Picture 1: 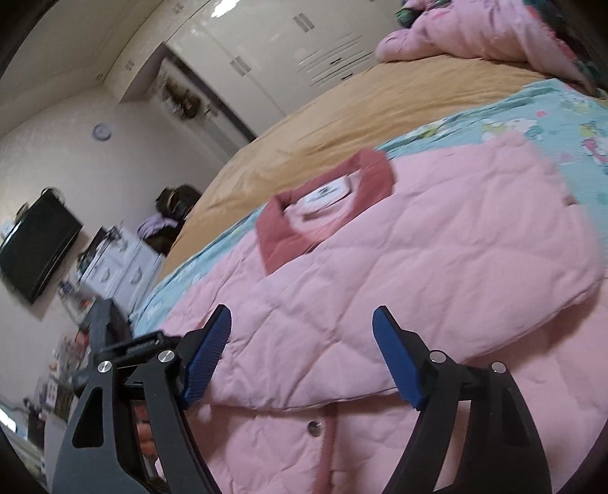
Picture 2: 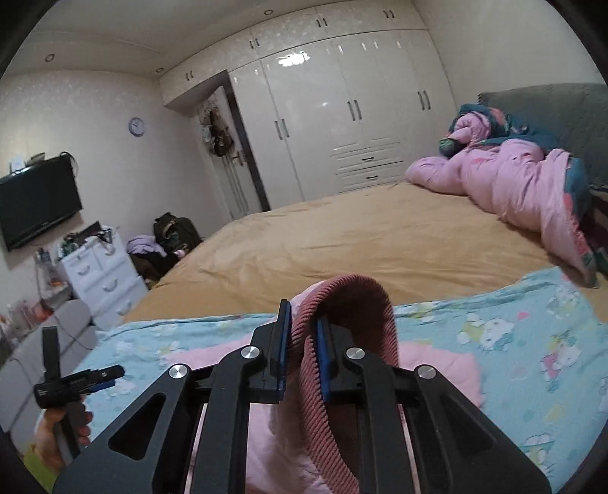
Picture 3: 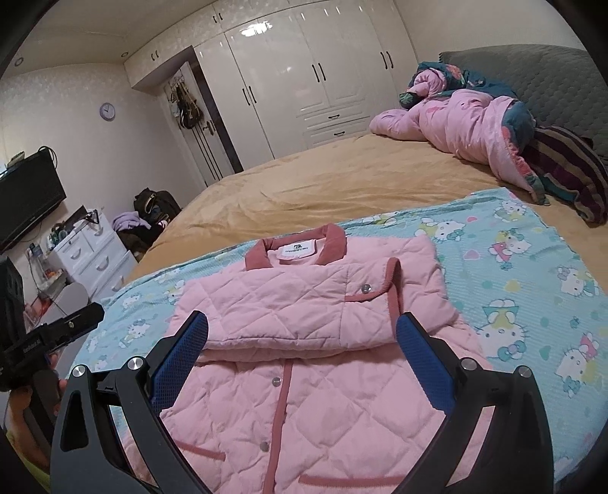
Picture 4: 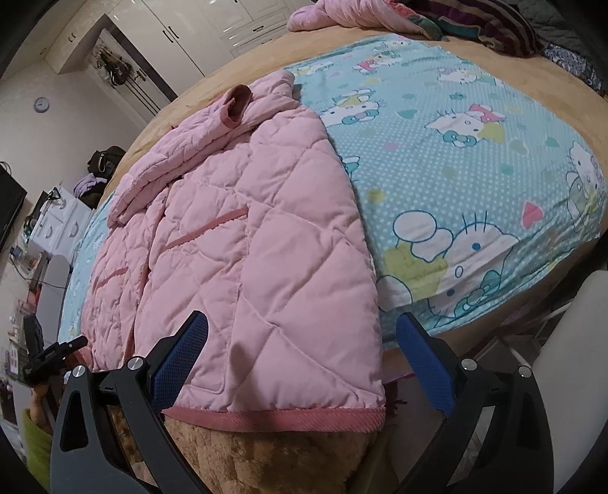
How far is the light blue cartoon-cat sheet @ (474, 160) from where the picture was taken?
6.5 in
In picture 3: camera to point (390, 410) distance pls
7.8 in
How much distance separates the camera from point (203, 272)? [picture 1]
20.9 in
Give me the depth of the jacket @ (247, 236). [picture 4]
7.3 in
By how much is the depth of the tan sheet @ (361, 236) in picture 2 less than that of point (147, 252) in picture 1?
24.0 in
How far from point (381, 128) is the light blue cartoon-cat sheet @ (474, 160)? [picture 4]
4.6 in
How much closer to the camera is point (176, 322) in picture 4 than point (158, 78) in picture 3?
73.0 in
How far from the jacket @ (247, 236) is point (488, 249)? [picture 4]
7.7 in
